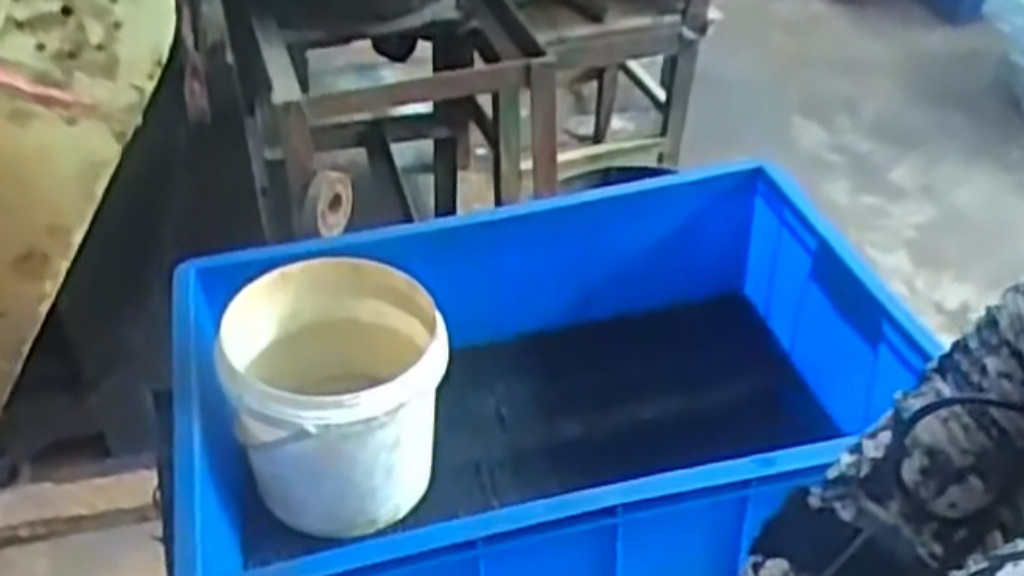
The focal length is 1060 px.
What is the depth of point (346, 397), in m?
0.723
